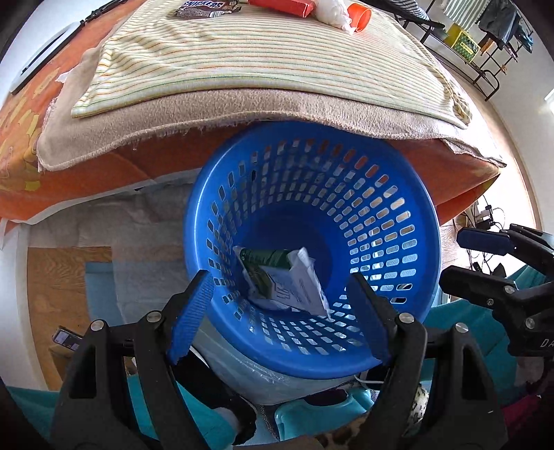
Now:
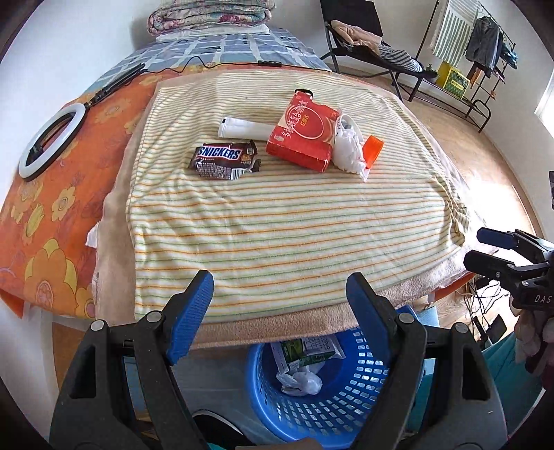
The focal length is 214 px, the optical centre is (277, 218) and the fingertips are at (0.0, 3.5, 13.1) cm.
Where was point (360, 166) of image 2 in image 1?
[345, 19]
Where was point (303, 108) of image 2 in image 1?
out of view
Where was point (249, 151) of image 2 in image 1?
[231, 3]
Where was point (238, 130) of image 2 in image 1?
out of view
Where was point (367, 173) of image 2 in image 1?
[352, 30]
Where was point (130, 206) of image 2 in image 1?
[106, 42]
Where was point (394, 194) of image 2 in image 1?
[383, 51]
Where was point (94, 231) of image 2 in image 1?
[67, 73]
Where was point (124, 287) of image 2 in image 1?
[77, 98]
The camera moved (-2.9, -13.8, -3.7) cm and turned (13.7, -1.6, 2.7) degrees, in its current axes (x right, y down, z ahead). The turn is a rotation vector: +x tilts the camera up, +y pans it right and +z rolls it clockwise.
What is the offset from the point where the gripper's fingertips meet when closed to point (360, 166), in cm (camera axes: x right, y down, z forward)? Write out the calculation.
Same point in image 1: (345, 19)
Lens distortion: too large to triangulate
Depth by eye ≈ 25.3 cm
Right of the camera ≈ 10.7 cm
Down from the camera ≈ -6.6 cm
Offset = (right, down, depth) - fingertips = (10.7, -6.6, 25.3) - (0.0, 3.5, 13.1) = (10.7, -10.1, 12.2) cm
Is that point where the fingertips would close? no
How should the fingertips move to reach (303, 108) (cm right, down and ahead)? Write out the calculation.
Same point in image 1: out of view, so can't triangulate
Depth by eye ≈ 28.3 cm
Right of the camera ≈ 3.9 cm
Down from the camera ≈ -16.1 cm
Offset = (right, down, depth) - fingertips = (3.9, -16.1, 28.3) - (0.0, 3.5, 13.1) = (3.9, -19.6, 15.2) cm
Is that point where the fingertips would close? no
